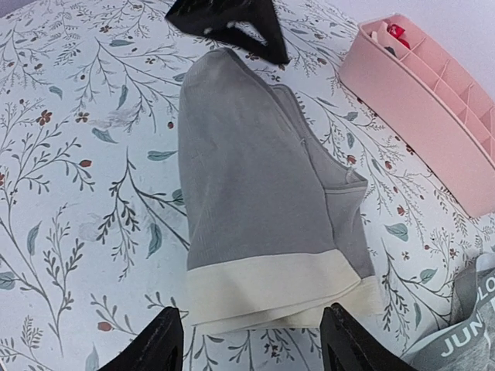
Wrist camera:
| finger alignment to the pink divided tray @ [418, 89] (cm; positive means right and down) | [18.7, -8.1] |
| lateral move to align with the ribbed grey cloth @ [279, 250] (cm; use signs: + is right) | 2.2 |
| viewer distance to the ribbed grey cloth @ [279, 250] (cm) | 19.2 |
| forward reach from the fingertips to the pink divided tray (cm) | 19.5 |
